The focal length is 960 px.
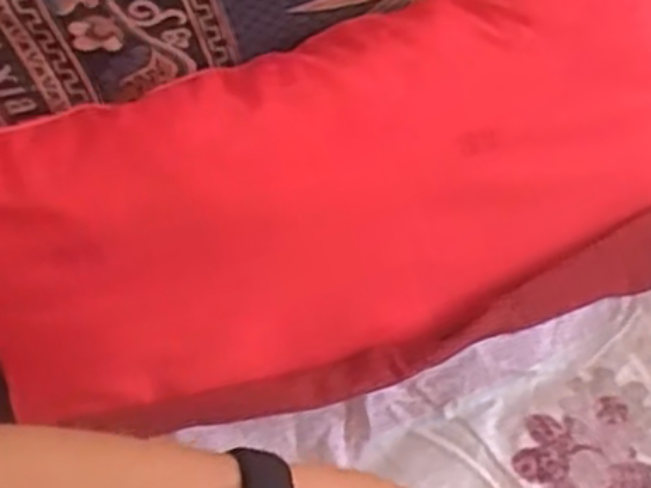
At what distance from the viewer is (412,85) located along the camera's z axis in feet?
2.650

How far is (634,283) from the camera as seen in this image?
0.975 metres

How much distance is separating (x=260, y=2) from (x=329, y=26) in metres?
0.074

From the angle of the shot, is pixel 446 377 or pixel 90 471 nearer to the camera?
pixel 90 471

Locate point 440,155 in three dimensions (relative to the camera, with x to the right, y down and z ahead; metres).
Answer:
(0.098, -0.075, 0.806)

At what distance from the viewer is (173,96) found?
2.543 ft

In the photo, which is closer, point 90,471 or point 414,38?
point 90,471

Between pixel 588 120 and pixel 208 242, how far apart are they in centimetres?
37.9

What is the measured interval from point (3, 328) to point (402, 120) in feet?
1.158

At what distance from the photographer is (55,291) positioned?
2.561 feet

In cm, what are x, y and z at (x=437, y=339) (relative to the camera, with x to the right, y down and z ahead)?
(10.4, 8.7, 88.0)

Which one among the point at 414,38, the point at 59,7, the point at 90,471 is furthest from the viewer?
the point at 414,38

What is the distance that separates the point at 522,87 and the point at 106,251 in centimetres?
37.4

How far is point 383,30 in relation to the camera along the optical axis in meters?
0.826

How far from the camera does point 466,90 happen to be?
0.816 m

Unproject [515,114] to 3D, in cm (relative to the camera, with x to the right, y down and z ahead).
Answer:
(16.9, -11.5, 83.7)

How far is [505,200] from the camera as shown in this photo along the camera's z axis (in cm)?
88.9

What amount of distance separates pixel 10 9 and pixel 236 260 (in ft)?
0.822

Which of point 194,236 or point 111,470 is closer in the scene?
point 111,470

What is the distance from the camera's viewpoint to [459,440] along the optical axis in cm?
91.1

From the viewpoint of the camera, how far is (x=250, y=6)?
2.675 ft

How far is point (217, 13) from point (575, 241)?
0.424 metres

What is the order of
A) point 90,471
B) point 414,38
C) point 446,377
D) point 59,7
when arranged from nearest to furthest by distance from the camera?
1. point 90,471
2. point 59,7
3. point 414,38
4. point 446,377
